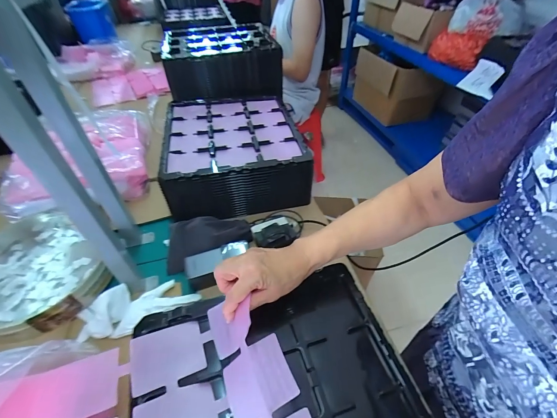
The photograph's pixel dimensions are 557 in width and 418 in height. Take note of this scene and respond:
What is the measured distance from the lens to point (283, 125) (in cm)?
71.9

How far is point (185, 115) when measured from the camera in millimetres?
759

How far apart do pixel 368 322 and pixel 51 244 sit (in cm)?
66.4

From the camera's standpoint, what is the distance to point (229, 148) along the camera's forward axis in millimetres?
657

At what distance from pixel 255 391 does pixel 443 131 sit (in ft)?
5.978

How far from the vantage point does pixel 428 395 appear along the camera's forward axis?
0.436m

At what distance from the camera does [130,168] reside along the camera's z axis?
69.0cm

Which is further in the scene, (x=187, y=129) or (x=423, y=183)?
(x=187, y=129)

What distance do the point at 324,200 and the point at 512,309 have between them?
846 millimetres

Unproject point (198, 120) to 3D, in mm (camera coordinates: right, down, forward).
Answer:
(-216, -238, 742)

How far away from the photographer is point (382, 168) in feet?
5.987

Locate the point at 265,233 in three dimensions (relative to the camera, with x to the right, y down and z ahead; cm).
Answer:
(-2.7, 5.0, 56.8)

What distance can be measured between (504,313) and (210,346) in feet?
1.079

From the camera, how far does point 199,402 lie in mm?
331

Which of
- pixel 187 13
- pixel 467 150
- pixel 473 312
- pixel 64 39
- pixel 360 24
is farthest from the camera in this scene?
pixel 360 24

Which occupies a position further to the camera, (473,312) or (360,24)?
(360,24)

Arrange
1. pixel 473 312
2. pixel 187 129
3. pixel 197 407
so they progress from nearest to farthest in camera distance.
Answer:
1. pixel 473 312
2. pixel 197 407
3. pixel 187 129

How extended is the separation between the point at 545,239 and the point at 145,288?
1.954ft

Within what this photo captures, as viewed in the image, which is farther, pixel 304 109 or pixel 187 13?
pixel 187 13

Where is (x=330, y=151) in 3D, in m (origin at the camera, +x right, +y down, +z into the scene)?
(0.366, -0.408, 1.950)

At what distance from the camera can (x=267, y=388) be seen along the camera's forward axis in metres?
0.310

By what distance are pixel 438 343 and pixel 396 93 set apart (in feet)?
5.629

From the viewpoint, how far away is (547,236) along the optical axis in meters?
0.193
